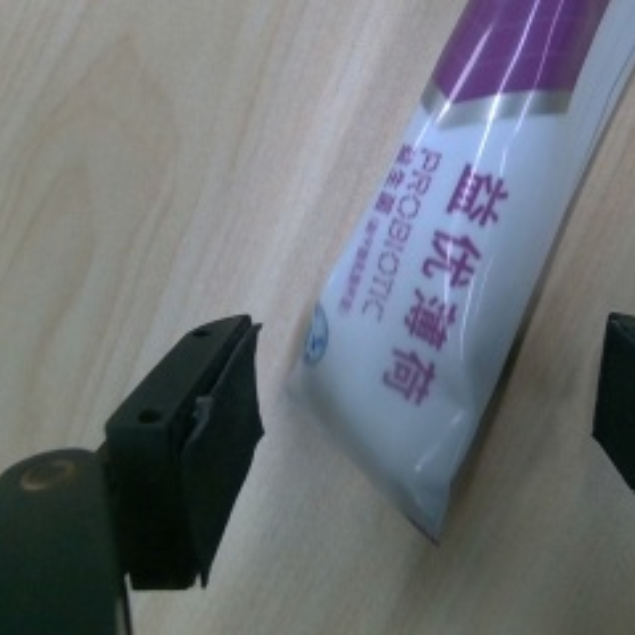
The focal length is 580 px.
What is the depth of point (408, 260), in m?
0.092
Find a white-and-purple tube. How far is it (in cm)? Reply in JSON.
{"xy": [437, 271], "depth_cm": 9.0}
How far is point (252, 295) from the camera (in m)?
0.129
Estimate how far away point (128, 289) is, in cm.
13.2
